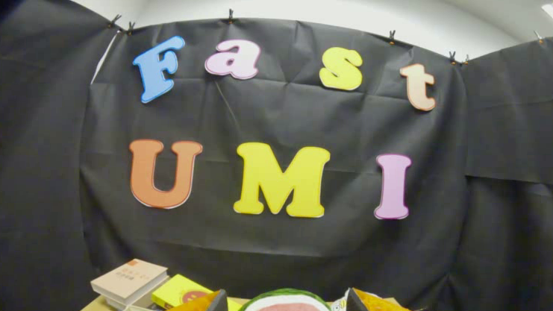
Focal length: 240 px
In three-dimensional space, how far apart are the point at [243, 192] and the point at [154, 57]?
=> 0.732 m
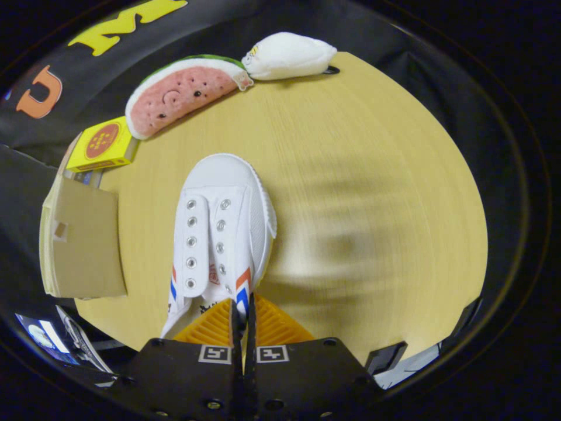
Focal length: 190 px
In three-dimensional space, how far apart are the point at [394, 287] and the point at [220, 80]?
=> 0.432 m
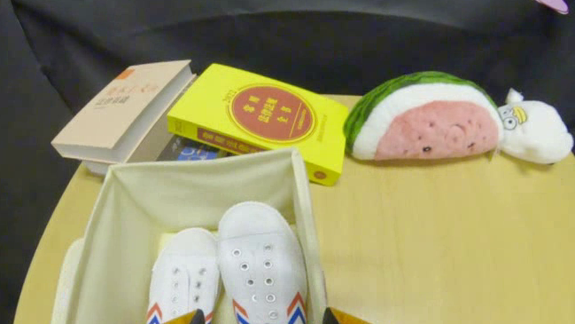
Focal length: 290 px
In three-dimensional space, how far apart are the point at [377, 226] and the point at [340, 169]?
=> 0.081 m
